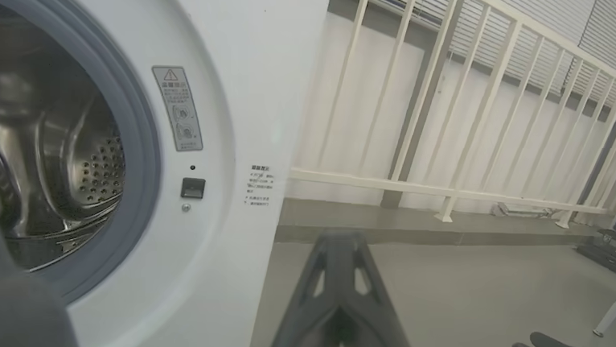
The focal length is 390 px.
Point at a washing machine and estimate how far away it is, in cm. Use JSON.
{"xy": [117, 8], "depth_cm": 31.9}
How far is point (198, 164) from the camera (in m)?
0.404
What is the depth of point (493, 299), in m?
1.437
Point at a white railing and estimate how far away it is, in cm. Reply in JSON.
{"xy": [542, 185], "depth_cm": 220.5}
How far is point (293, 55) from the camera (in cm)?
38.9
